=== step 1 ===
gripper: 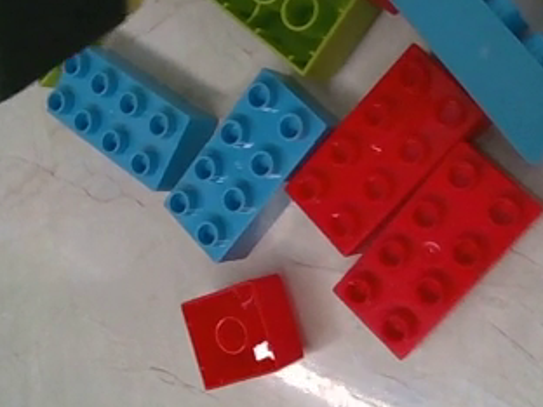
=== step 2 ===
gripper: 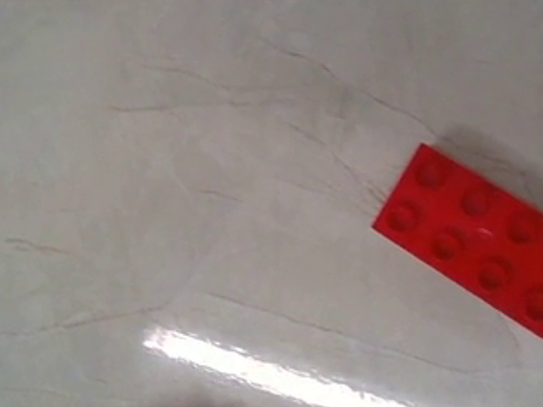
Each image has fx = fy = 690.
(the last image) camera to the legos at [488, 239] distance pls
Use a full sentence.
The range from the camera to the legos at [488, 239] is 20.2 centimeters.
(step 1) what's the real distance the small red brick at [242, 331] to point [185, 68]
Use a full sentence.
The small red brick at [242, 331] and point [185, 68] are 10.5 centimeters apart.
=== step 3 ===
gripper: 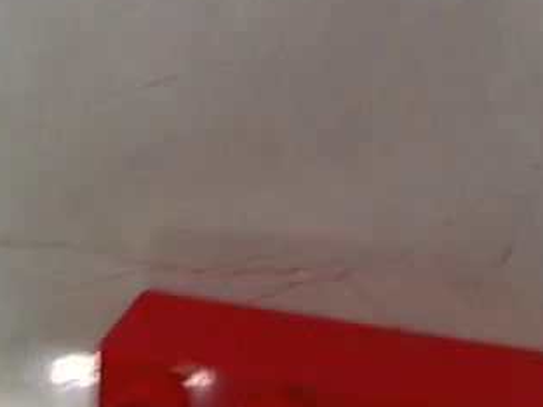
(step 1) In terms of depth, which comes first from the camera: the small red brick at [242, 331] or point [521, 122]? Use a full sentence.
Weighing the small red brick at [242, 331] against point [521, 122] for camera distance, the nearer is point [521, 122].
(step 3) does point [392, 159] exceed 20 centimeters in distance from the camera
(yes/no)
No
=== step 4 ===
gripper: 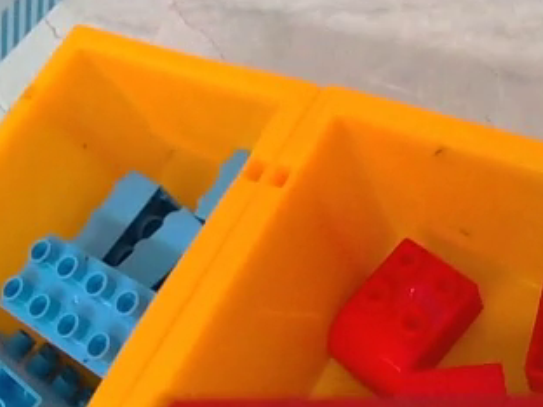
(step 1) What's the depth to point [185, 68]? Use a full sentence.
From where the picture was taken, point [185, 68] is about 26.9 centimeters away.
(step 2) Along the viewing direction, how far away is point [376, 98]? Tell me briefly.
Looking through the camera, point [376, 98] is about 23.4 centimeters away.
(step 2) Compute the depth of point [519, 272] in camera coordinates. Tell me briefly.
The distance between the lens and point [519, 272] is 19.9 centimeters.
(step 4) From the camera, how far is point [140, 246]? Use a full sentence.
Relative to the camera, point [140, 246] sits at a depth of 26.8 centimeters.
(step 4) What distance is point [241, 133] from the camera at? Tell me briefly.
Point [241, 133] sits 25.4 centimeters from the camera.
